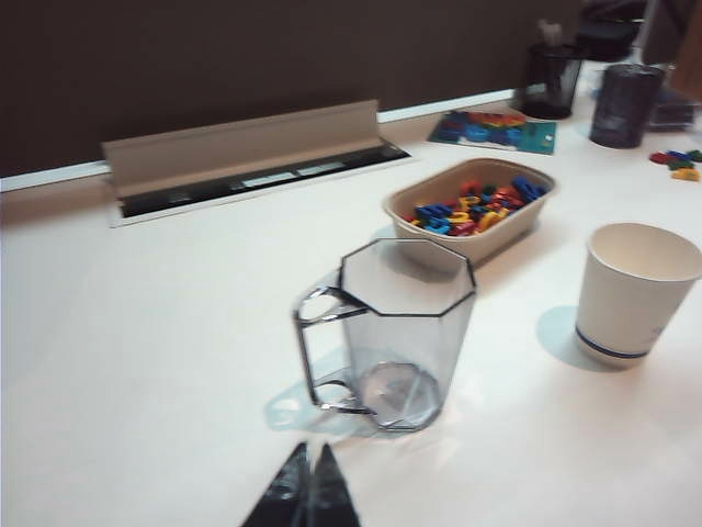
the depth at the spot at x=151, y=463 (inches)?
Looks like 11.8 inches.
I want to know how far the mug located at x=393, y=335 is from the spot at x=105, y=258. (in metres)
0.347 metres
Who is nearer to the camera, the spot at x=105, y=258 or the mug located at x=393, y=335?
Looks like the mug located at x=393, y=335.
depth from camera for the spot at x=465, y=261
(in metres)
The camera is 0.292 metres from the spot at x=465, y=261.
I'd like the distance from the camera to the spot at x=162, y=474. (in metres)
Somewhere near 0.295 metres.
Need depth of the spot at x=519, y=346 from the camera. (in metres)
It's 0.381 metres away.
